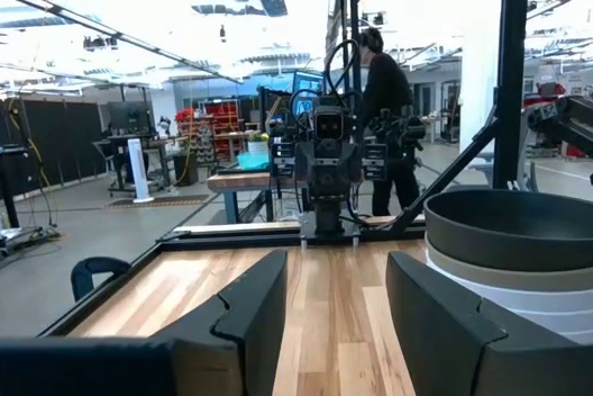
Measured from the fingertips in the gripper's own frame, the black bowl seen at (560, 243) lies 14.8 cm to the right, 4.5 cm down and 11.0 cm forward.
